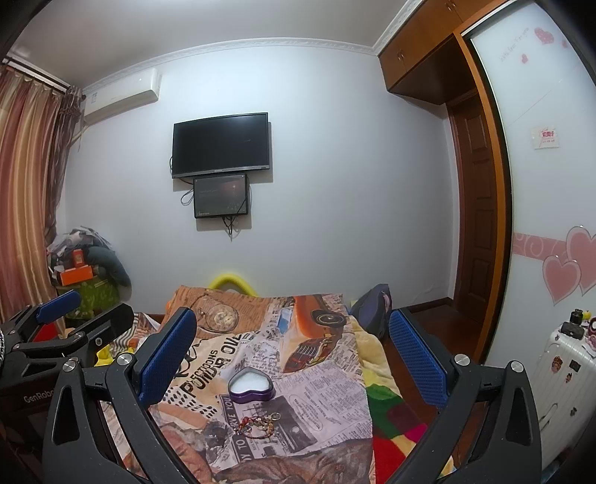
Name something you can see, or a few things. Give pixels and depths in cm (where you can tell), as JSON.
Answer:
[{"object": "colourful blanket", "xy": [395, 413], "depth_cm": 32.7}, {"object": "white suitcase", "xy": [559, 365]}, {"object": "dark backpack", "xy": [373, 305], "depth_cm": 154.3}]

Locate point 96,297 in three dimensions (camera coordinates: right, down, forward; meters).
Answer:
(-1.453, 0.379, 1.235)

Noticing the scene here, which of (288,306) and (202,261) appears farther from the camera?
(202,261)

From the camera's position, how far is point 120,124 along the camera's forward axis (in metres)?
1.395

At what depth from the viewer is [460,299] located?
1715mm

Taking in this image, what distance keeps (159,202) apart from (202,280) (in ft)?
2.289

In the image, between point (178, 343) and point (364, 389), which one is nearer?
point (178, 343)

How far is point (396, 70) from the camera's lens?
4.392ft

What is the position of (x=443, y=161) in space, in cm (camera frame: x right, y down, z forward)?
(143.7, -80.1, 171.8)

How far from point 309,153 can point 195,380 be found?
62.24 inches

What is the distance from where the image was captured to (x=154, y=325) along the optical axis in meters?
1.005

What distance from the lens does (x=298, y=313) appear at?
94.8 centimetres

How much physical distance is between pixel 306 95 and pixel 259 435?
1.968m

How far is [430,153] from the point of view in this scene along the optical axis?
169.5cm

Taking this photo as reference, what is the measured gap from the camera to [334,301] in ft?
3.263

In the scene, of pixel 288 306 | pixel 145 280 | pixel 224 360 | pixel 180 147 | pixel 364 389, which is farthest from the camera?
pixel 145 280

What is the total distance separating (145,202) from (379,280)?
1.991 metres

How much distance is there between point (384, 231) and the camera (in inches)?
68.58
